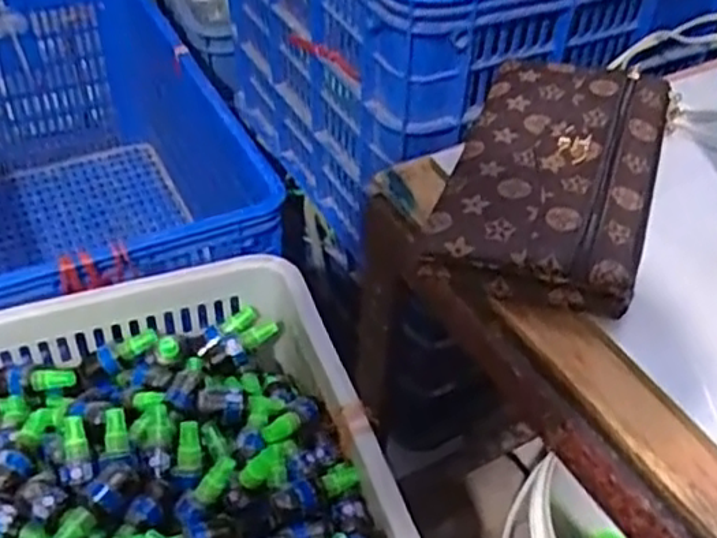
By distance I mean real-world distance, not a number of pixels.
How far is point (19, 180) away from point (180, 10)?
373 mm

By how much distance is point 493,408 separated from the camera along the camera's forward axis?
1.019 metres

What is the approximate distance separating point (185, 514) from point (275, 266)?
25.9 centimetres

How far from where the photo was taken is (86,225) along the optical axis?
1.366 m

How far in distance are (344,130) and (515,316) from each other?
1.221 feet

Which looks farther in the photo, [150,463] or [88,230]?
[88,230]

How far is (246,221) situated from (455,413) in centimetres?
34.6

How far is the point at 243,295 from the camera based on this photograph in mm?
825

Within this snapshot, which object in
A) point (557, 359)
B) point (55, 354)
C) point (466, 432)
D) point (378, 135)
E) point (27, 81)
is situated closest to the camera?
point (557, 359)

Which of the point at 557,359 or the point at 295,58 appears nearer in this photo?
the point at 557,359

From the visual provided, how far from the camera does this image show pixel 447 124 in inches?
27.52

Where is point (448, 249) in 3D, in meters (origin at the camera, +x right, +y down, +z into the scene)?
(0.049, -0.011, 0.452)

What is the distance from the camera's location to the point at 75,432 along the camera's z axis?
0.689 metres

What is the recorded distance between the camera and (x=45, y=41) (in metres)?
1.220

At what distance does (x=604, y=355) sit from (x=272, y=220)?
0.508 m

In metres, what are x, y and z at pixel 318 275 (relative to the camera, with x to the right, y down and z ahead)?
(-0.048, 0.008, 1.032)

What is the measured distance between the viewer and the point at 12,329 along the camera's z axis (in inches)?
30.01

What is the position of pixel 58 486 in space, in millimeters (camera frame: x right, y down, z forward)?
(-235, 171, 669)

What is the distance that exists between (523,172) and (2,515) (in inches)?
18.68

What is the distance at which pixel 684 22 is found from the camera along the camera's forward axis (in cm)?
77.6

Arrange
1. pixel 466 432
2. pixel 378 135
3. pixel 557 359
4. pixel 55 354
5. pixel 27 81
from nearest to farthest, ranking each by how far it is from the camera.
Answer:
pixel 557 359 < pixel 378 135 < pixel 55 354 < pixel 466 432 < pixel 27 81

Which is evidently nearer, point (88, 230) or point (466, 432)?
point (466, 432)

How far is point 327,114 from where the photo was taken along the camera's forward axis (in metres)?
0.779
